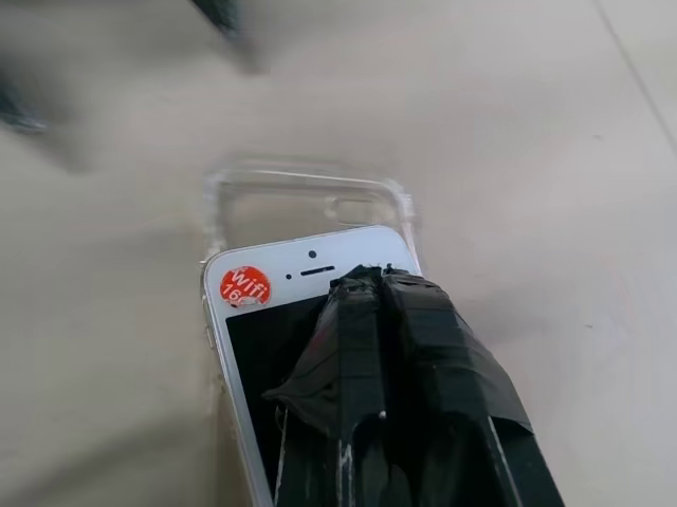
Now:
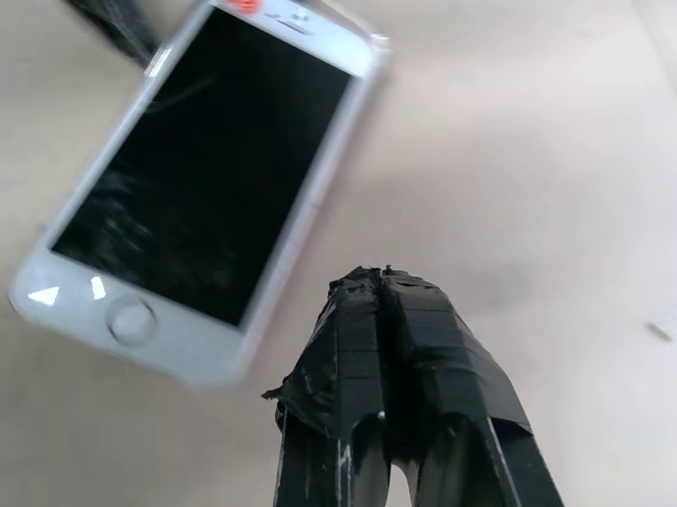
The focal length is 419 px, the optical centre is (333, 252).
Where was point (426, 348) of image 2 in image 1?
on the gripper
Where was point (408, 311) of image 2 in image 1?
on the gripper
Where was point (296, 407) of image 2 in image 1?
on the gripper
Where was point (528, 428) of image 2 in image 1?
on the gripper
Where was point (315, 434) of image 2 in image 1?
on the gripper
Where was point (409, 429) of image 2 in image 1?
on the gripper
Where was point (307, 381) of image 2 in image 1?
on the gripper
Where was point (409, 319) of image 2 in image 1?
on the gripper
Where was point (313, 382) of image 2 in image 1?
on the gripper
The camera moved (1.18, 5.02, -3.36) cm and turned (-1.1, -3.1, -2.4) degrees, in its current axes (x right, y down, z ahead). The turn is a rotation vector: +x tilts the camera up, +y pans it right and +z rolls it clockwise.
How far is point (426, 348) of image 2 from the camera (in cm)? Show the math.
Match in image 1: it moves with the camera, so can't triangulate
Depth: about 6.3 cm
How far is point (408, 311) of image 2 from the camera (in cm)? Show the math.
Match in image 1: it moves with the camera, so can't triangulate
Depth: about 7.0 cm
